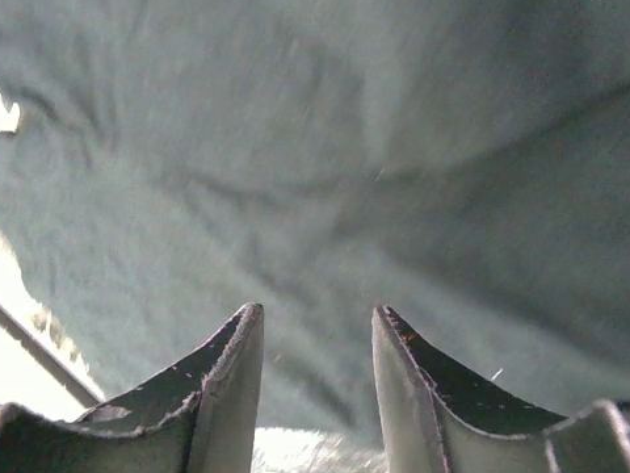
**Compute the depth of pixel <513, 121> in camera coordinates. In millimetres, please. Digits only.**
137

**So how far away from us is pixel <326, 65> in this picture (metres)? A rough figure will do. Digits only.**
0.16

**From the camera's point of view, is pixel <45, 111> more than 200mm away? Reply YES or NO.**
YES

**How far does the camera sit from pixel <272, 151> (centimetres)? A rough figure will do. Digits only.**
18

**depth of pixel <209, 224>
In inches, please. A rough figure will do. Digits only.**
9

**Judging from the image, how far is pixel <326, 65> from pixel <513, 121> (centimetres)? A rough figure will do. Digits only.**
6

